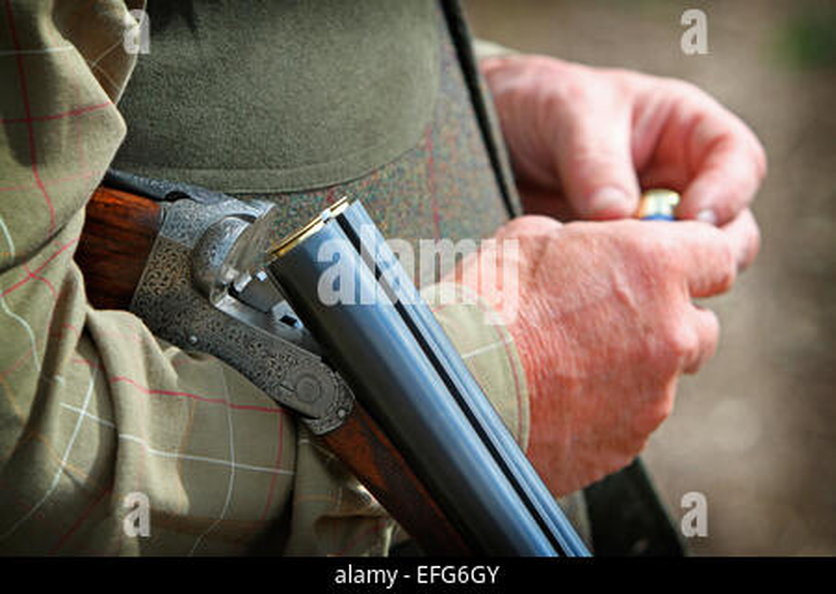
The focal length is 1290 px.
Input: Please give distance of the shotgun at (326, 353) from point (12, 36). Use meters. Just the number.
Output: 0.206
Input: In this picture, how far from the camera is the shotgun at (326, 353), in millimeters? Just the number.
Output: 631
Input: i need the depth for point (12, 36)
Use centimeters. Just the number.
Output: 56.1
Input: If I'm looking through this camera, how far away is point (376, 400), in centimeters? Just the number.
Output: 62.3
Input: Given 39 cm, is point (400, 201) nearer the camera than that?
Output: no
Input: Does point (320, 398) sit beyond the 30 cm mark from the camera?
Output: yes
